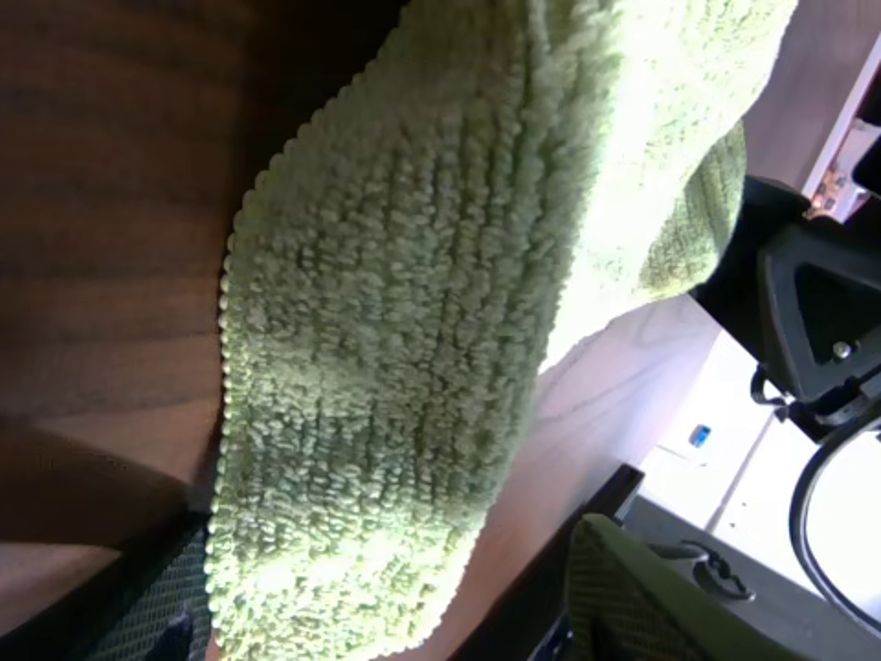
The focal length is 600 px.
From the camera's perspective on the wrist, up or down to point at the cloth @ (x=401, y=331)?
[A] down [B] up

B

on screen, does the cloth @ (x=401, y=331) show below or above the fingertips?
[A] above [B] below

A

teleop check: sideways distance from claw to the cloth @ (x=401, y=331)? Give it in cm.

0.3cm right

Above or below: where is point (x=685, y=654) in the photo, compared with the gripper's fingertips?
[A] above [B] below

B

